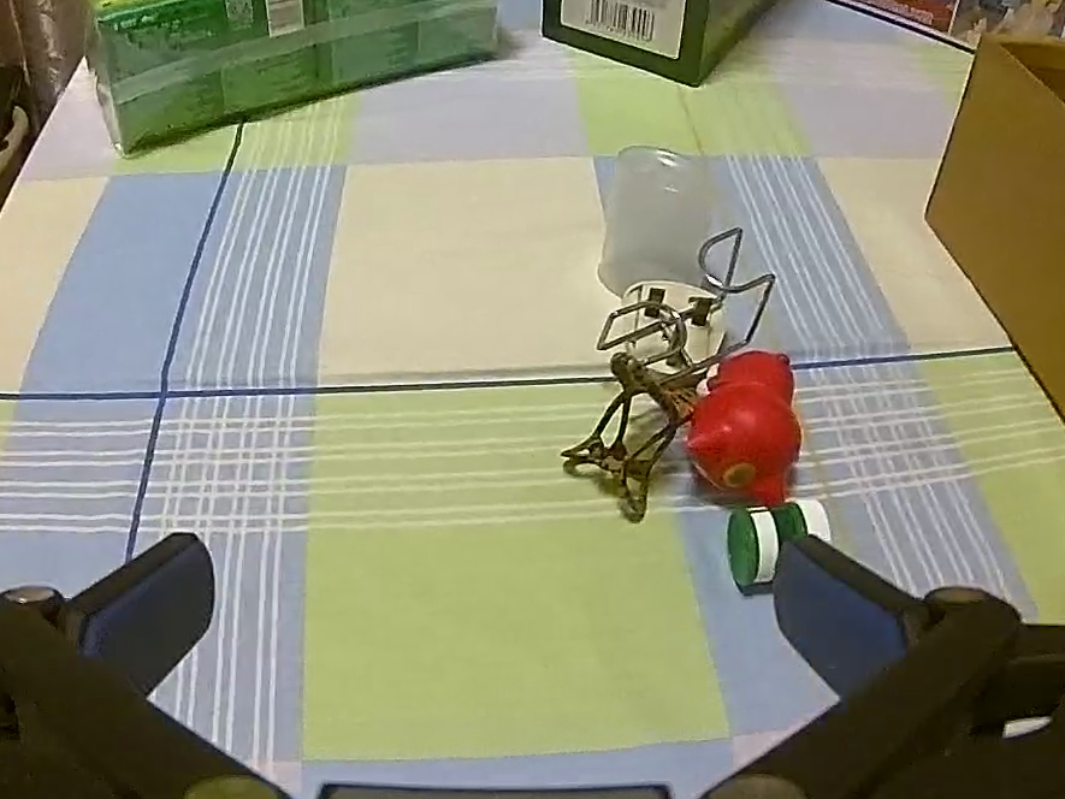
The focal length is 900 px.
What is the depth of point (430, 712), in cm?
29.2
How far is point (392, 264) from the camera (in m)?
0.464
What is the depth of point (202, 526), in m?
0.345
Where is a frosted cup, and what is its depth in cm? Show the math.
Pixel: (663, 191)
Edge pixels: (604, 217), (712, 227)
Apparent size = sqrt((712 - 604)^2 + (227 - 217)^2) = 108 px
True size ≈ 5.2 cm
Depth = focal length * true size / apparent size = 900 * 5.2 / 108 = 43.3 cm
